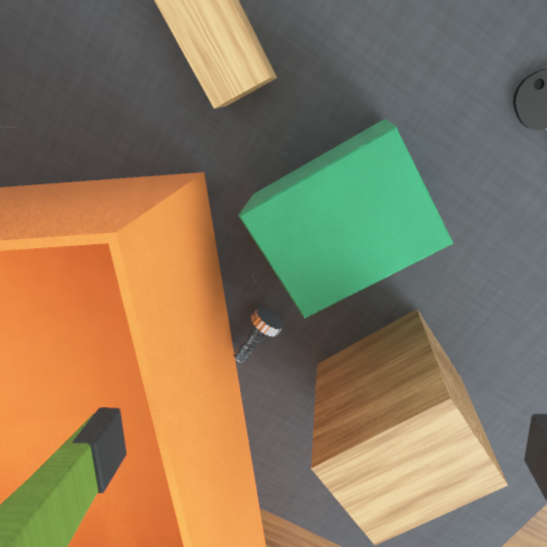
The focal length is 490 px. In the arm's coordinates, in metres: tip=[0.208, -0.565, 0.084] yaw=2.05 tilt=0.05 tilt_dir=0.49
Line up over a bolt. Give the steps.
Bolt: at (262, 327)
Spot straight below the gripper: (328, 295)
Gap right in the image ≈ -0.028 m
Gap up in the image ≈ -0.010 m
Image right, in the arm's axes = (cos(yaw), sin(yaw)) = (cos(2.05), sin(2.05)) = (-0.461, 0.887)
Image up, in the arm's axes = (-sin(yaw), cos(yaw)) = (-0.887, -0.461)
Move = gap right · image right + gap up · image up = -0.028 · (-0.461, 0.887) + (-0.010) · (-0.887, -0.461) = (0.022, -0.020) m
Target = tip + move = (0.208, -0.565) + (0.022, -0.020) = (0.230, -0.585) m
Distance to move = √(0.022² + (-0.020)²) = 0.030 m
Lined up before the move (within 0.02 m)? 0.030 ≥ 0.02, so no
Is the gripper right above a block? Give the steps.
Block: at (398, 432)
Spot straight below the gripper: (328, 295)
Gap right in the image ≈ 0.024 m
Gap up in the image ≈ -0.021 m
Image right, in the arm's axes = (cos(yaw), sin(yaw)) = (cos(2.05), sin(2.05)) = (-0.461, 0.887)
Image up, in the arm's axes = (-sin(yaw), cos(yaw)) = (-0.887, -0.461)
Move = gap right · image right + gap up · image up = 0.024 · (-0.461, 0.887) + (-0.021) · (-0.887, -0.461) = (0.008, 0.031) m
Target = tip + move = (0.208, -0.565) + (0.008, 0.031) = (0.216, -0.534) m
Distance to move = √(0.008² + 0.031²) = 0.032 m
Lined up (within 0.02 m)? 0.032 ≥ 0.02, so no
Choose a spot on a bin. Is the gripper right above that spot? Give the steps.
Bin: at (85, 361)
Spot straight below the gripper: (328, 295)
Gap right in the image ≈ -0.114 m
Gap up in the image ≈ -0.034 m
Image right, in the arm's axes = (cos(yaw), sin(yaw)) = (cos(2.05), sin(2.05)) = (-0.461, 0.887)
Image up, in the arm's axes = (-sin(yaw), cos(yaw)) = (-0.887, -0.461)
Move = gap right · image right + gap up · image up = -0.114 · (-0.461, 0.887) + (-0.034) · (-0.887, -0.461) = (0.083, -0.085) m
Target = tip + move = (0.208, -0.565) + (0.083, -0.085) = (0.291, -0.650) m
Distance to move = √(0.083² + (-0.085)²) = 0.119 m
Lined up (within 0.02 m)? 0.119 ≥ 0.02, so no
